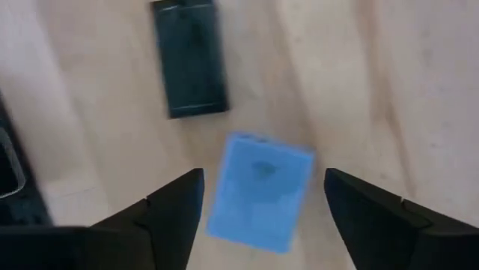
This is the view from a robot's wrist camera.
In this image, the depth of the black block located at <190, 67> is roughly 4.7 in.
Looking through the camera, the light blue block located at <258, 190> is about 4.5 in away.
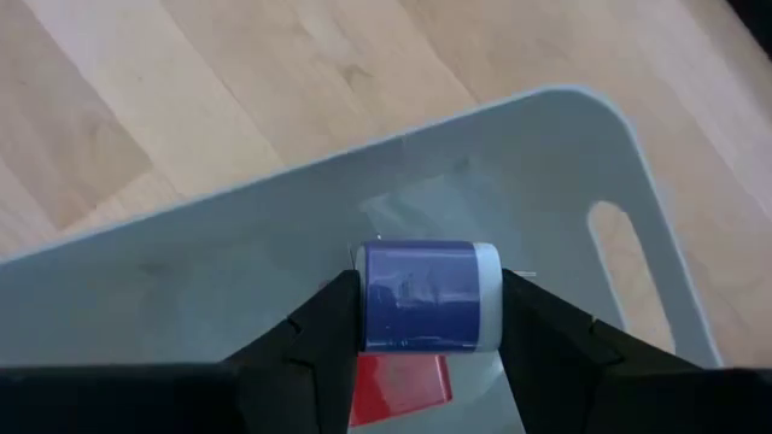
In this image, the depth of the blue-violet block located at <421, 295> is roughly 3.6 in.
